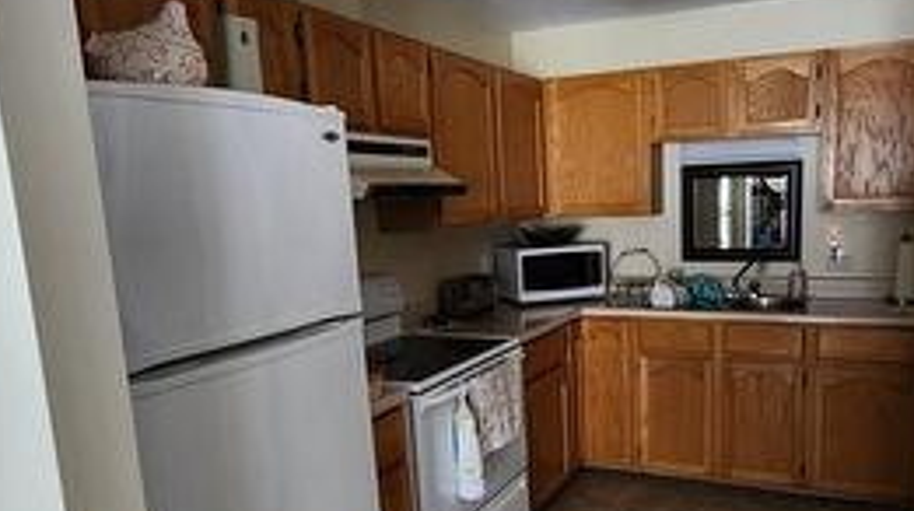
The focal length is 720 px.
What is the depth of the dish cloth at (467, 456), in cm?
251.2
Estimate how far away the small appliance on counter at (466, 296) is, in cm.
353.7
